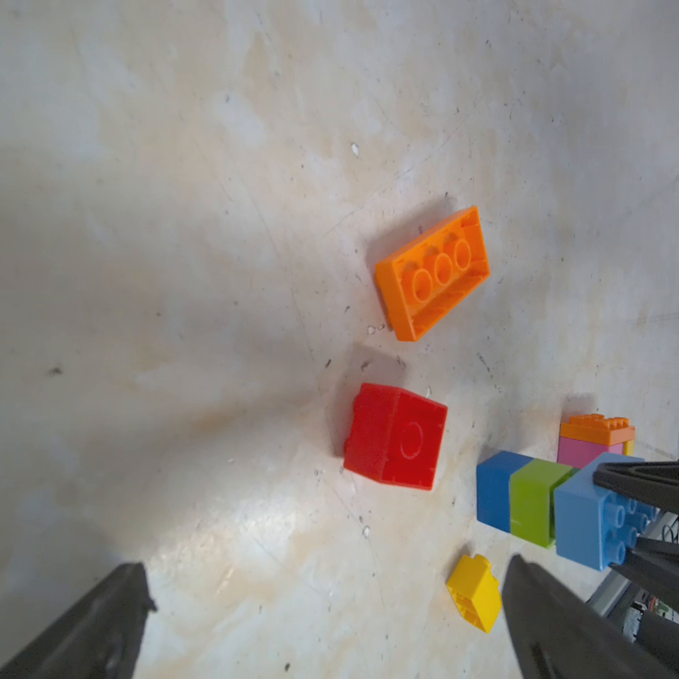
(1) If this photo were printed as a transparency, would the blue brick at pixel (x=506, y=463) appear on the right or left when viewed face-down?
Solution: left
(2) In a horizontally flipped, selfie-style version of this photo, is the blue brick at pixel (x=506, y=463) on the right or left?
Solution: left
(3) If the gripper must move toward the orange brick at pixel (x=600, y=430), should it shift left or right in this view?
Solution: right
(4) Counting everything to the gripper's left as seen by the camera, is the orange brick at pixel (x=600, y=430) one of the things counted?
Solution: no
